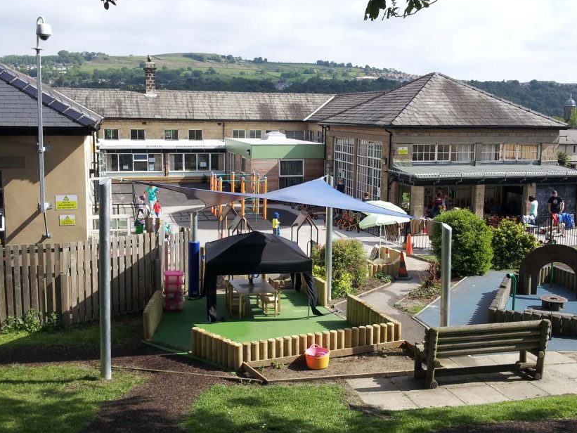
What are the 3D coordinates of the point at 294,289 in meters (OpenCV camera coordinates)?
(0.17, 1.91, 16.15)

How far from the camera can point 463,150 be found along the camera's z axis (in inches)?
1203

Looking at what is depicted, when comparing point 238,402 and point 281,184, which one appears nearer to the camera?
point 238,402

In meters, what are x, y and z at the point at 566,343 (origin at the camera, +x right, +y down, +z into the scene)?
(5.41, 2.47, 12.08)

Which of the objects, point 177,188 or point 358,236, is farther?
point 358,236

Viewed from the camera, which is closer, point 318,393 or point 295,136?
point 318,393

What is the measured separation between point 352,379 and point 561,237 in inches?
743

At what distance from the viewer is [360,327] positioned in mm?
11333

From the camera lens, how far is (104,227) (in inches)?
371

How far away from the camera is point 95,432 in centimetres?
709

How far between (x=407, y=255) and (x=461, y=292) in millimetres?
4971

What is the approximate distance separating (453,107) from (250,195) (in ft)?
69.9

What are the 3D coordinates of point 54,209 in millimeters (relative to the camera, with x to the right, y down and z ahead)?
(-5531, -176, 14626)

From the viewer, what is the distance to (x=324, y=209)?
31871 millimetres

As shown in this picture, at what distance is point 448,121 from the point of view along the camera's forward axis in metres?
29.7

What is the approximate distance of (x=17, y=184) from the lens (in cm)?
1433

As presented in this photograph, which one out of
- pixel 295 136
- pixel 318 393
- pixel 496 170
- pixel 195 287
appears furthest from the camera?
pixel 295 136

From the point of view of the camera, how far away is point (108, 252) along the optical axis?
9464 mm

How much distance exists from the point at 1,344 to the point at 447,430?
324 inches

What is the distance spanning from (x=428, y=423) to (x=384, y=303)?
301 inches

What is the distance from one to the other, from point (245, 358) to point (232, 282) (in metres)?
4.10

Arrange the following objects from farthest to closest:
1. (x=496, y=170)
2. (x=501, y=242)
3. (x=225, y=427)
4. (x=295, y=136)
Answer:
(x=295, y=136) → (x=496, y=170) → (x=501, y=242) → (x=225, y=427)

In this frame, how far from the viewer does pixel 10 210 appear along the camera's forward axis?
14.4 metres
